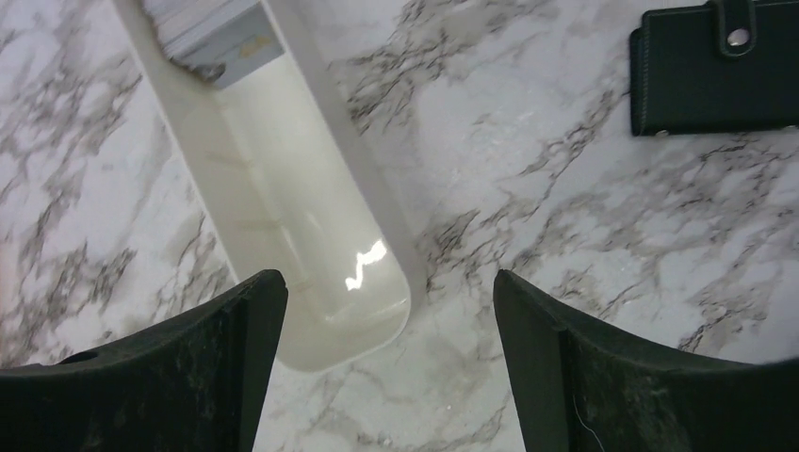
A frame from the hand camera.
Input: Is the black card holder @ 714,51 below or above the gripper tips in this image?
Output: In the image, the black card holder @ 714,51 is above the gripper tips.
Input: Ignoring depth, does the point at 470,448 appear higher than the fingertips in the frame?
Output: No.
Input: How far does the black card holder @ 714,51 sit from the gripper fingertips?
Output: Something like 0.260 metres.
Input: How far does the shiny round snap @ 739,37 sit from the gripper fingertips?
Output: Something like 0.266 metres.
